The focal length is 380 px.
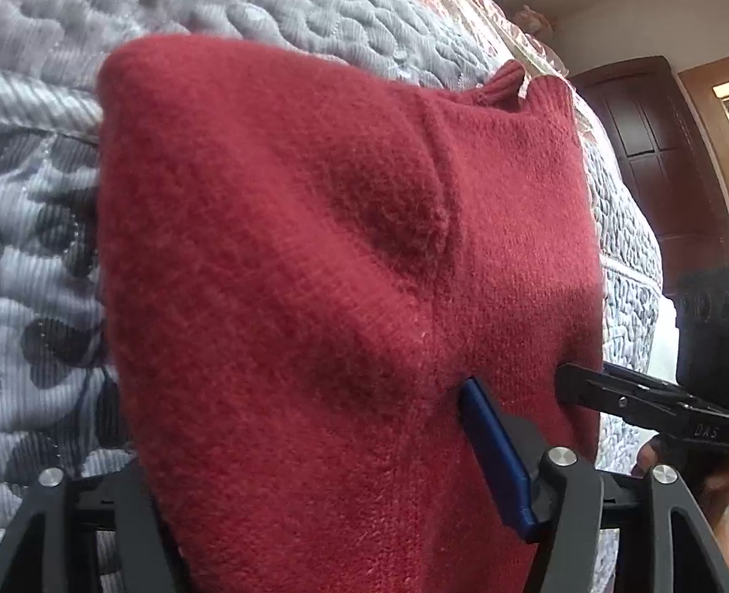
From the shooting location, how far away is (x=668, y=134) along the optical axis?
1.062m

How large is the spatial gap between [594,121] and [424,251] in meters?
1.351

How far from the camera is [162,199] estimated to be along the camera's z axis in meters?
0.071

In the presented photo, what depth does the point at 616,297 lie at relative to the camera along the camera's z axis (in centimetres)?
35.3

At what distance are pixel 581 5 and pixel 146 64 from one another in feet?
7.407

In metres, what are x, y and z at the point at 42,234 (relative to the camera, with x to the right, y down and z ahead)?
(-0.088, -0.016, 0.075)

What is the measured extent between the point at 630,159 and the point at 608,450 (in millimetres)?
1347

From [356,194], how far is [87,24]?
0.377 feet

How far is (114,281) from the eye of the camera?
0.232 ft

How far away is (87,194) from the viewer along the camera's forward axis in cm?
8.5

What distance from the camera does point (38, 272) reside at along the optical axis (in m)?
0.074

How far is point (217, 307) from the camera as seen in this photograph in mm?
76

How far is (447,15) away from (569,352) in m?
0.922

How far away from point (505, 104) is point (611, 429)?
0.359m

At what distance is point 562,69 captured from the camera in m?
1.195

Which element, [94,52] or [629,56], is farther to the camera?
[629,56]

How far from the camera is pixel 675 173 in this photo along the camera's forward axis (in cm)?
105.0

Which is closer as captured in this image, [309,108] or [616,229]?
[309,108]

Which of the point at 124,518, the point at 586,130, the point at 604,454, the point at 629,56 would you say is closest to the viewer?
the point at 124,518

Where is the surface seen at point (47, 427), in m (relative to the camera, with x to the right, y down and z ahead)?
(-0.085, 0.037, 0.072)

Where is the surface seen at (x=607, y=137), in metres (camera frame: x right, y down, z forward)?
(0.917, -0.586, 1.122)

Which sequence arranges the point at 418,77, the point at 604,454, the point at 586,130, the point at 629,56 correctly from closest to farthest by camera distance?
the point at 418,77 < the point at 604,454 < the point at 586,130 < the point at 629,56

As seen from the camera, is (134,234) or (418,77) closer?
(134,234)
